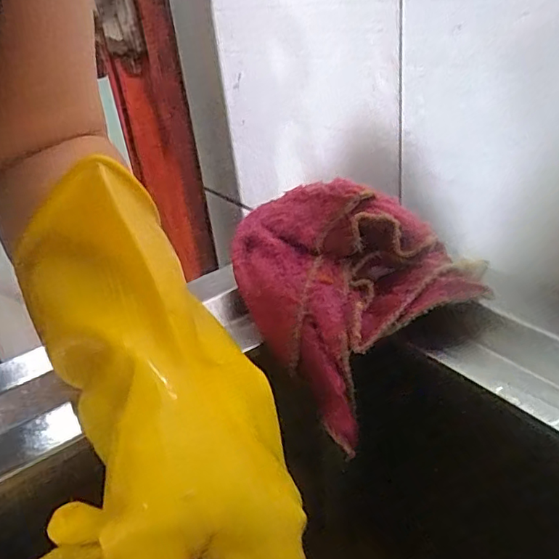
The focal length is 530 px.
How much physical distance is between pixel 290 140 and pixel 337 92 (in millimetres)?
78

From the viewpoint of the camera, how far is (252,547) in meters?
0.182

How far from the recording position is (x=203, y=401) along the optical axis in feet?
0.657

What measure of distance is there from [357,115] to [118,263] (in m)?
0.205

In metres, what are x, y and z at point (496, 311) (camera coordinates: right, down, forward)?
(0.110, 0.016, 0.264)

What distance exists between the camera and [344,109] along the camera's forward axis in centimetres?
36.6

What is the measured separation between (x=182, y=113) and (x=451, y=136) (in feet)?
0.912

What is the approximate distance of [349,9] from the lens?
13.08 inches

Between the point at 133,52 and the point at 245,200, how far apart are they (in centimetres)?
16.8

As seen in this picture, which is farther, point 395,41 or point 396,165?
point 396,165

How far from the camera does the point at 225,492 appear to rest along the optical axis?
0.590 ft

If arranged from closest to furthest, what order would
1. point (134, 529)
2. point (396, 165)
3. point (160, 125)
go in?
point (134, 529) < point (396, 165) < point (160, 125)

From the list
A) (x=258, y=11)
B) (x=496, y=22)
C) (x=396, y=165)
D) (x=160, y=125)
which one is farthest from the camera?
(x=160, y=125)

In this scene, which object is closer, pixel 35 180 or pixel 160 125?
pixel 35 180

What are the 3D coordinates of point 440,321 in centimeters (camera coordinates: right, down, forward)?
(8.4, 2.2, 27.4)

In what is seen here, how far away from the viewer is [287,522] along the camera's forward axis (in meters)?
0.188

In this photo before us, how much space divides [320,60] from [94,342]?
0.257 meters

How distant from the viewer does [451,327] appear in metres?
0.270

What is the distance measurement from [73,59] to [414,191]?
21.9cm

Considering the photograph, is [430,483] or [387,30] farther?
[387,30]

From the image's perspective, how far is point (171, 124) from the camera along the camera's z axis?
48.7 cm

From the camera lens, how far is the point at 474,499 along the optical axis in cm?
25.2

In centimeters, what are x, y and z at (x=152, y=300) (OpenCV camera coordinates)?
(-5.3, 0.9, 21.8)
